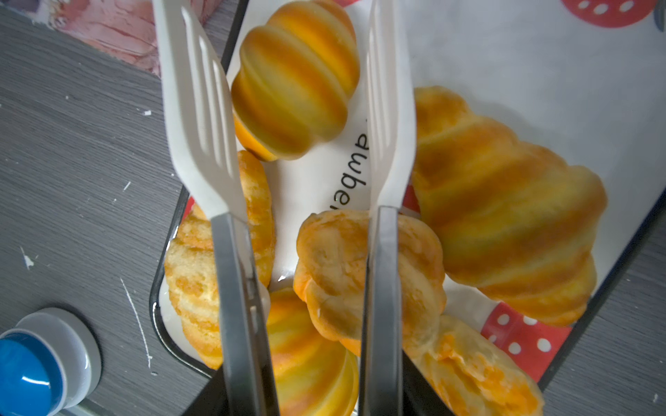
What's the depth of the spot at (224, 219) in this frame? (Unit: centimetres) 7.3 centimetres
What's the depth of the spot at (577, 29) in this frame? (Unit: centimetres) 13.2 centimetres
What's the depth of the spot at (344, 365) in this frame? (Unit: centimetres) 14.6 centimetres
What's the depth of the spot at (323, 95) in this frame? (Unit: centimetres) 12.0 centimetres
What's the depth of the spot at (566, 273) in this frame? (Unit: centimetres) 11.1 centimetres
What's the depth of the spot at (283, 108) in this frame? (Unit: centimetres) 11.9 centimetres
